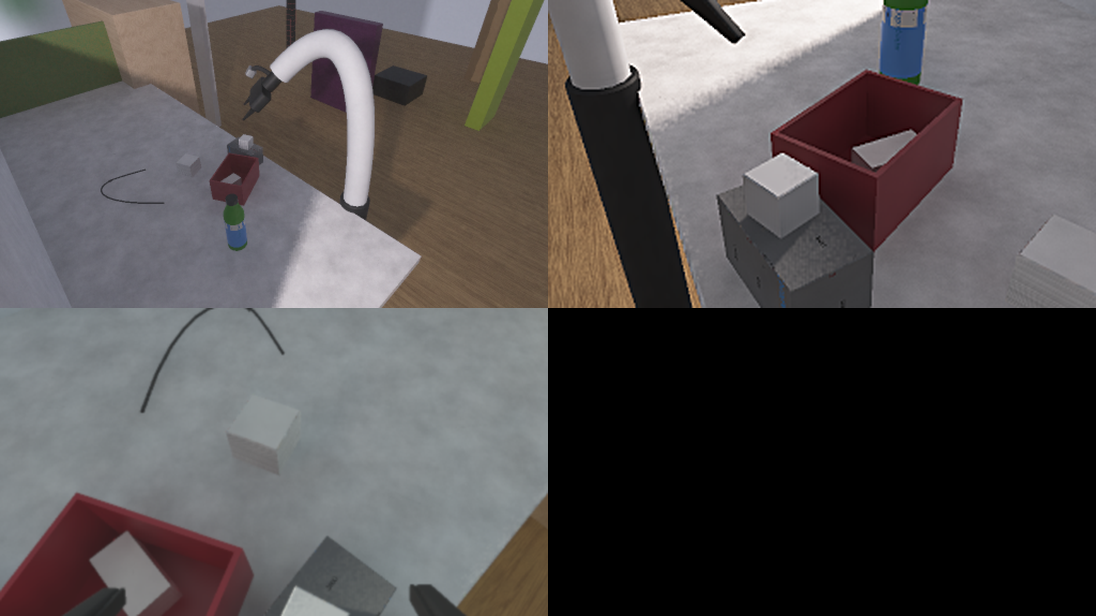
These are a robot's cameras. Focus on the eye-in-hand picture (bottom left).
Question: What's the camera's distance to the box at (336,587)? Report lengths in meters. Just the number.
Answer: 0.253

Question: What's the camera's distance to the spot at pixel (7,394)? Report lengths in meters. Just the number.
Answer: 0.479

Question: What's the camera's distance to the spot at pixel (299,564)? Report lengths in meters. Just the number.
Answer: 0.332

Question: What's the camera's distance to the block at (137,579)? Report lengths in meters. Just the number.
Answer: 0.296

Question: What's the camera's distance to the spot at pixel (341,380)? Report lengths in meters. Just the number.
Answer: 0.458

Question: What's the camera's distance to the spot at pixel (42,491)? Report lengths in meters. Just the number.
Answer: 0.396

